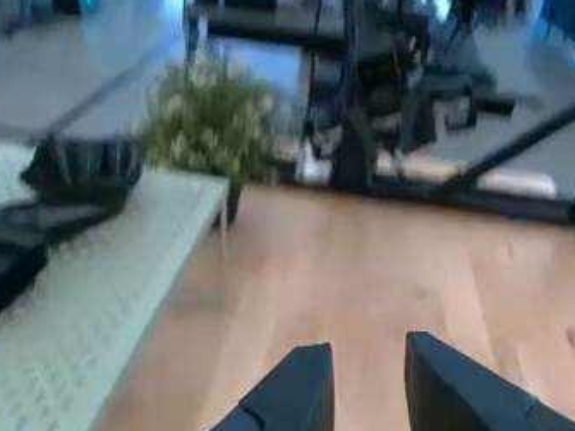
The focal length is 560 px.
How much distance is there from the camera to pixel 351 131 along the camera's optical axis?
0.603 meters

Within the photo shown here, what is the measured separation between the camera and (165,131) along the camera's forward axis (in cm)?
62.2

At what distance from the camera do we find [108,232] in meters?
0.438

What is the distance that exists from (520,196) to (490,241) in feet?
0.476

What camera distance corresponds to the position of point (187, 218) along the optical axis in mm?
465

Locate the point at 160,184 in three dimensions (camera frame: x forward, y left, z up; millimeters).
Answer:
(512, 114, 27)

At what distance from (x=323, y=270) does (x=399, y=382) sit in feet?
0.616

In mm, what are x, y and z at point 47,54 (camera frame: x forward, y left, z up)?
(3854, 1601, 1070)

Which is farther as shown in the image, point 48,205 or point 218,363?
point 218,363

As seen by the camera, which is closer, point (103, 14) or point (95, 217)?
point (95, 217)

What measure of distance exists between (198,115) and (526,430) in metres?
0.584

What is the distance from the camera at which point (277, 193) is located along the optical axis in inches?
32.67

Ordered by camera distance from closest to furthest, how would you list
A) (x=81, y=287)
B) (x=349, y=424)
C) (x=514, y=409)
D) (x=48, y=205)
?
(x=514, y=409)
(x=81, y=287)
(x=48, y=205)
(x=349, y=424)

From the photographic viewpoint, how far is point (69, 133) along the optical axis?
2.820m

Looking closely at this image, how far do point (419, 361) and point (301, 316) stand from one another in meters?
0.515

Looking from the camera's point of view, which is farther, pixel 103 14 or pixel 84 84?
pixel 103 14

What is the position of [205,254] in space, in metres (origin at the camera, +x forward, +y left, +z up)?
(0.679, 0.099, -0.049)

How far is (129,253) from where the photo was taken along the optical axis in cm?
41.4

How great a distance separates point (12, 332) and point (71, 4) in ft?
16.090

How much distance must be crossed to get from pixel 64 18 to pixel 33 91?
67.02 inches

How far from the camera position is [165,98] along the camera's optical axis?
0.624 meters

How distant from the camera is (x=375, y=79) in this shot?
59.2cm

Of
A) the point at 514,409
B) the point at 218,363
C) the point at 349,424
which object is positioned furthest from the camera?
the point at 218,363
